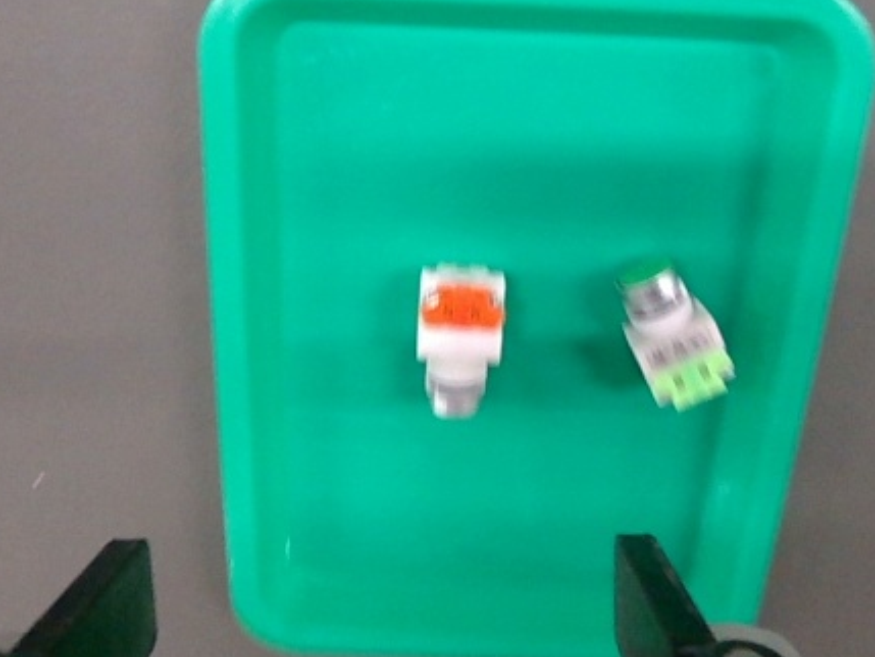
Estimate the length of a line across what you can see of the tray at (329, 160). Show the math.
Real span ≈ 26.4 cm
Opposite edges: (210, 304), (823, 329)
Span in pixels = √((823 - 210)² + (329 - 304)²) = 614 px
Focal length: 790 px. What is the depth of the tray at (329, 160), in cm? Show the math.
Distance = focal length × real span / span in pixels = 790 × 26.4 / 614 = 34.0 cm
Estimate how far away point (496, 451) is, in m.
0.394
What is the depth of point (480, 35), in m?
0.327
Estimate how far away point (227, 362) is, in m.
0.347
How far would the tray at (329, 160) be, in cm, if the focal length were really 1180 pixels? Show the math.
Distance = focal length × real span / span in pixels = 1180 × 26.4 / 614 = 50.7 cm
